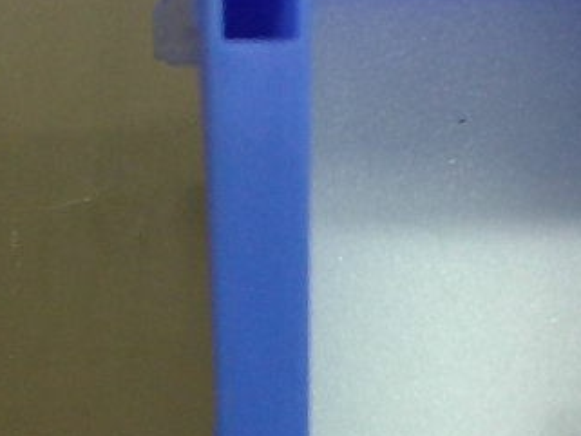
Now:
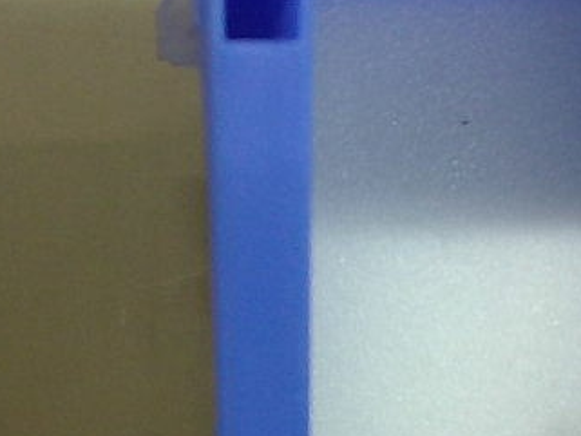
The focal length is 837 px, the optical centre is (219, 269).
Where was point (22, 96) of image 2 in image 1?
out of view
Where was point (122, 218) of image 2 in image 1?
[14, 138]
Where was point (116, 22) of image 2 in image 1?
out of view
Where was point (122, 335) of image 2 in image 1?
[12, 259]
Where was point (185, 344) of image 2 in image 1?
[76, 271]
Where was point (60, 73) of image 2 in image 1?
out of view
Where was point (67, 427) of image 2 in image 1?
out of view
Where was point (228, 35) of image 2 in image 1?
on the gripper
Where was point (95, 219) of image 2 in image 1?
out of view
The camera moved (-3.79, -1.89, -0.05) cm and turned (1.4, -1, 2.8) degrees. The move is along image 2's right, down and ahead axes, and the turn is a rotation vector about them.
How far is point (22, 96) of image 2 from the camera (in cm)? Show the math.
In image 1: out of view, so can't triangulate
Estimated depth ≈ 31.4 cm
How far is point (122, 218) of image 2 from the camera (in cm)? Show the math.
In image 1: (14, 138)
Lens distortion: small
With the camera's turn undone = (14, 138) rotated by (-1.4, 1, -2.8) degrees = (24, 169)
Disparity in x = 24 - 122 = -98 px
Pixels from centre = 24 - 219 = -195 px
Depth = (focal length * move right - pixels from centre * move ahead) / disparity = (837 * (-3.79) - (-195) * (-0.05)) / (-98) = (-3172.23 - 9.75) / (-98) = -3181.98 / (-98) = 32.5 cm
